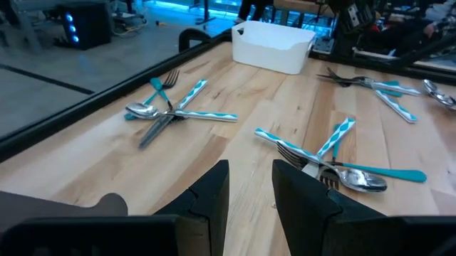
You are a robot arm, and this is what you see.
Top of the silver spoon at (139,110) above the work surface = 16mm.
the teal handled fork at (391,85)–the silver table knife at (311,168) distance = 392mm.
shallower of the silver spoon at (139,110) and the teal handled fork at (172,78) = The silver spoon.
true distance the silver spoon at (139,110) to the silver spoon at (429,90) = 622mm.
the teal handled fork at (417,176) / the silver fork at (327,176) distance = 126mm.
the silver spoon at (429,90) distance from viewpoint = 520mm.
